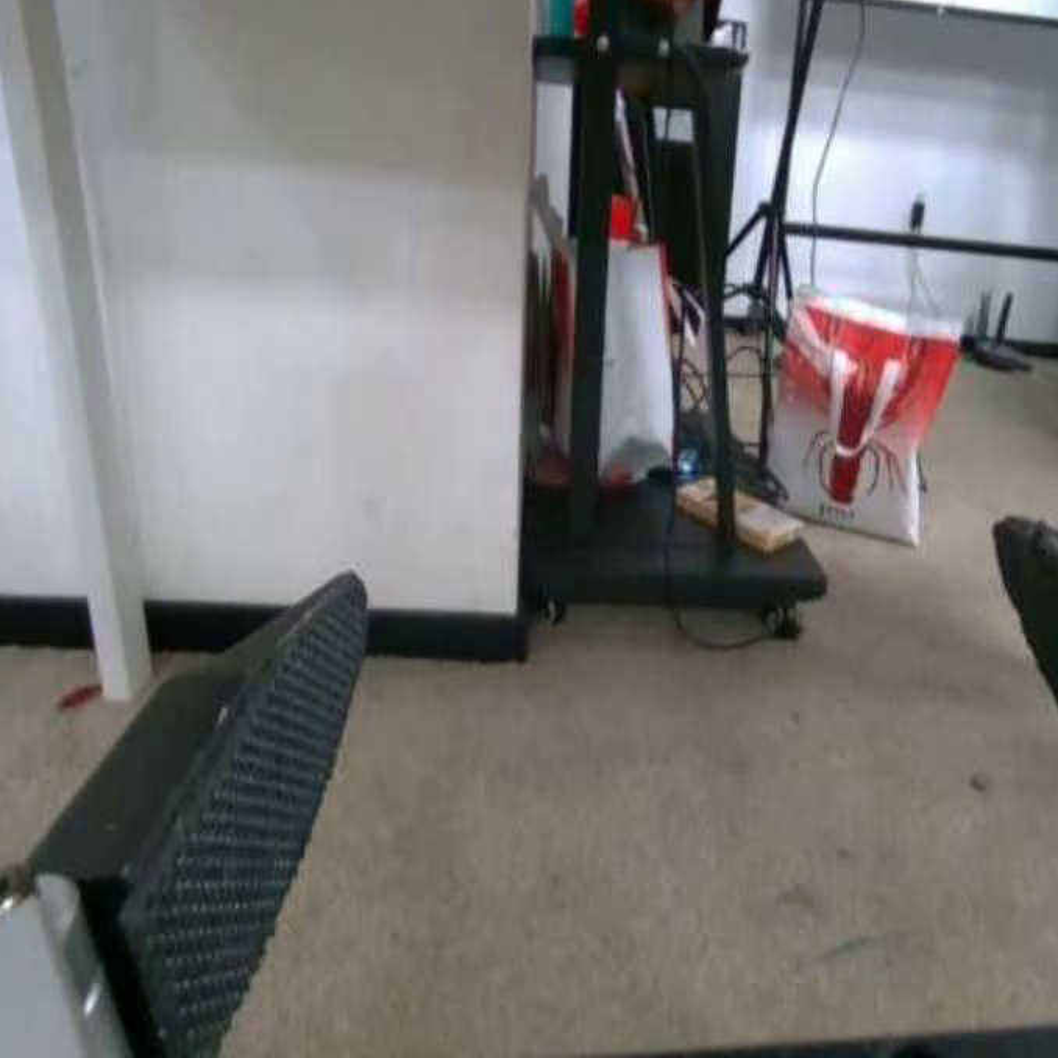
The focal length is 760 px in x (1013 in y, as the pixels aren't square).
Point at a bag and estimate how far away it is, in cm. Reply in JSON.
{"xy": [869, 369], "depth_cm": 130.5}
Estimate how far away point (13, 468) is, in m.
0.84
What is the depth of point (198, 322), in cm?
80.7
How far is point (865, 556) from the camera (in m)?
1.31
